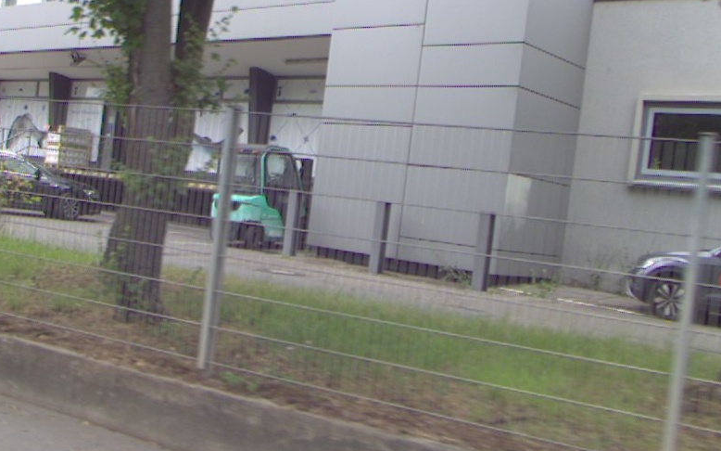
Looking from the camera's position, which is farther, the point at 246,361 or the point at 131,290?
the point at 131,290

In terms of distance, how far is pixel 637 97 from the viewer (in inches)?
690

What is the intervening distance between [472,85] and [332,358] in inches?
474

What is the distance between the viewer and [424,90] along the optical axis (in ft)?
57.2

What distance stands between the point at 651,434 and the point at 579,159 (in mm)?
13842

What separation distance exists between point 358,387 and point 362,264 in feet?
42.7

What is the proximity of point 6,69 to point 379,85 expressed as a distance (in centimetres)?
1843

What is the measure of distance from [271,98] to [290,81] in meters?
0.73

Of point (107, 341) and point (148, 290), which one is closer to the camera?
point (107, 341)

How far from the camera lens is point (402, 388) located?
5.23 meters

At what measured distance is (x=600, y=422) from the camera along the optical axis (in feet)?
16.2

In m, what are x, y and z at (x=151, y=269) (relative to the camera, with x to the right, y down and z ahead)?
(-1.41, 0.28, 6.00)

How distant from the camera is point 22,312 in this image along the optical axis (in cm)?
622

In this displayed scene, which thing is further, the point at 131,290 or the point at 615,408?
the point at 131,290

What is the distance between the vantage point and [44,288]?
7.06 metres

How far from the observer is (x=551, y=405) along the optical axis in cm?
499

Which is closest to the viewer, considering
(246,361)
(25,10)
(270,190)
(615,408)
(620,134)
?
(615,408)

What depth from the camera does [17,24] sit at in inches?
1085

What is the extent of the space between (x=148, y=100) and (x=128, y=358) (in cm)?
174

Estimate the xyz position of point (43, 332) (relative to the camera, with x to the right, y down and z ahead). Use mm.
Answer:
(-2116, 688, 5896)

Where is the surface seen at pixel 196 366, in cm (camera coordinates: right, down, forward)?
(-99, 81, 538)

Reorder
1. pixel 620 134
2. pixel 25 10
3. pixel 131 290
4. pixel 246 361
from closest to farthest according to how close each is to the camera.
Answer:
pixel 246 361, pixel 131 290, pixel 620 134, pixel 25 10

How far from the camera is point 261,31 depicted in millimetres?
20881
